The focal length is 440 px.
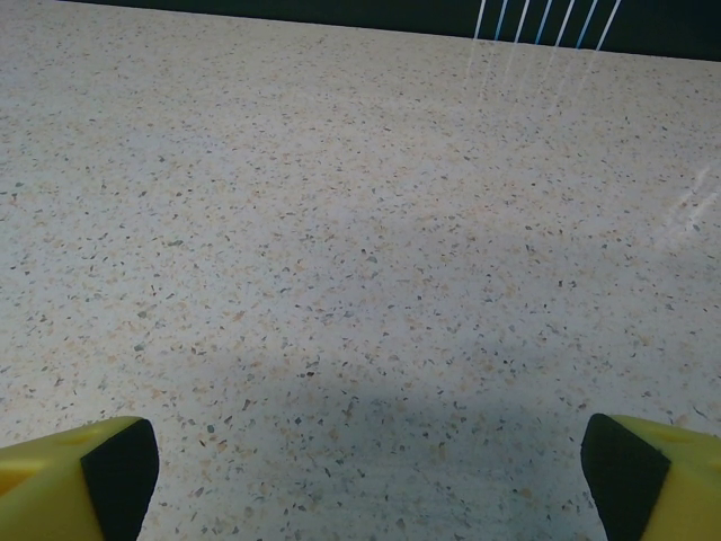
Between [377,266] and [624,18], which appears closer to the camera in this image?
[377,266]

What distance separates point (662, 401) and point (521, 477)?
73mm

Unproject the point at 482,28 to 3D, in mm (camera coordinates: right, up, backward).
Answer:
(110, 224, -398)

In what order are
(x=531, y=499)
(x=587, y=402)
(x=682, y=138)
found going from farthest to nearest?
(x=682, y=138)
(x=587, y=402)
(x=531, y=499)

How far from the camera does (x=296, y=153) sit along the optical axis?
278mm

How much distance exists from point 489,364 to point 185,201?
0.182m

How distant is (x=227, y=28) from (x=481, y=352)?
367 mm

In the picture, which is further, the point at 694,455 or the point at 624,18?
the point at 624,18

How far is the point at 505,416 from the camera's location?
0.573 ft

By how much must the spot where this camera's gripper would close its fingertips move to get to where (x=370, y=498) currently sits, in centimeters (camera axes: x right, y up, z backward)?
(0.1, -4.4, -6.1)

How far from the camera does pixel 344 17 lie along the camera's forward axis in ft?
1.327

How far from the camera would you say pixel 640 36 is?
387mm

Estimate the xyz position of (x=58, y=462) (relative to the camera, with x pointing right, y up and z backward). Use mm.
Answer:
(-48, -30, -69)

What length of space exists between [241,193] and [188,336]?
96 mm

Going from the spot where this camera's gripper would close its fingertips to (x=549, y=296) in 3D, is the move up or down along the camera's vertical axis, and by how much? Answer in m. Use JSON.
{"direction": "up", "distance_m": 0.024}

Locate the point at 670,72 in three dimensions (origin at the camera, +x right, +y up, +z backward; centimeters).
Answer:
(26.3, 17.2, -37.1)

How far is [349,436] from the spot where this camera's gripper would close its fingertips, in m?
0.079

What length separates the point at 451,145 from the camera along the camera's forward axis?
0.290 metres

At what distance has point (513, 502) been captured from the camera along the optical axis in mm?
155

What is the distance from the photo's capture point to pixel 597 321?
206 millimetres

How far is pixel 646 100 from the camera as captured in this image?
0.339 meters

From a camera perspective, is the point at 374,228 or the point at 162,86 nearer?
the point at 374,228

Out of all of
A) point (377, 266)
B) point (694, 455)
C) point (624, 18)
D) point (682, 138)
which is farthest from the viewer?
point (624, 18)

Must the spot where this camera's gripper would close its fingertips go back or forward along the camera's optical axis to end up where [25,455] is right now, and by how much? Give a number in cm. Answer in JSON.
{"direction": "back", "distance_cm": 2.1}

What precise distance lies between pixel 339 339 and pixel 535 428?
0.286ft

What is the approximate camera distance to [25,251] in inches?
8.60

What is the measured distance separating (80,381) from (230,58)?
0.284 m
